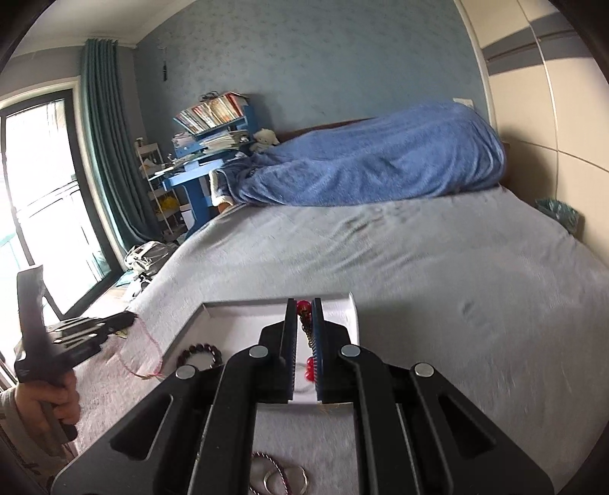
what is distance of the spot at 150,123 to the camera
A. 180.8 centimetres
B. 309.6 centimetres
A
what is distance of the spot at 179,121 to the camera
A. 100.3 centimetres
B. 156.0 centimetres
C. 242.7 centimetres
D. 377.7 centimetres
B
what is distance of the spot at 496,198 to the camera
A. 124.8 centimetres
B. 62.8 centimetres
B
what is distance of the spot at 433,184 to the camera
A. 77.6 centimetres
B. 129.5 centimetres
A
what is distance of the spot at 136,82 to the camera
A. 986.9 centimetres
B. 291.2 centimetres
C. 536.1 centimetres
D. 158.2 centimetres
D
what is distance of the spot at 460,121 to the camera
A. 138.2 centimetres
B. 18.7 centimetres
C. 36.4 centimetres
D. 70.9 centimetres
D
